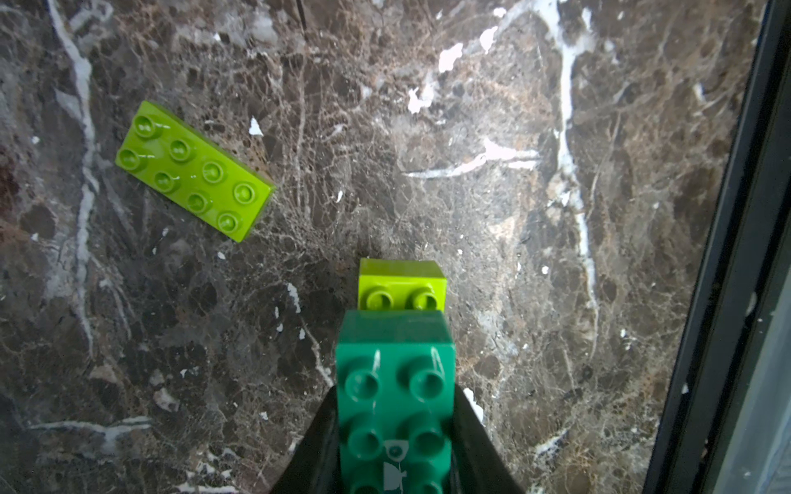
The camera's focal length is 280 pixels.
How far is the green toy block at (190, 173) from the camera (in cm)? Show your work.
Physical size: about 3.3 cm
Opposite edges: (173, 201), (211, 142)
Size in pixels = sqrt((211 - 173)^2 + (201 - 142)^2) = 70 px
Depth = focal length * physical size / size in pixels = 280 * 3.3 / 70 = 13.2 cm
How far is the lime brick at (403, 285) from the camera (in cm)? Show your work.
Physical size: about 3.1 cm
Opposite edges: (359, 283), (445, 287)
Size in pixels = sqrt((445 - 359)^2 + (287 - 283)^2) = 86 px
Depth = focal length * physical size / size in pixels = 280 * 3.1 / 86 = 10.1 cm
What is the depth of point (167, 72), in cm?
12.9
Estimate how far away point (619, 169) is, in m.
0.15
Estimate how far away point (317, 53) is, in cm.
13.1
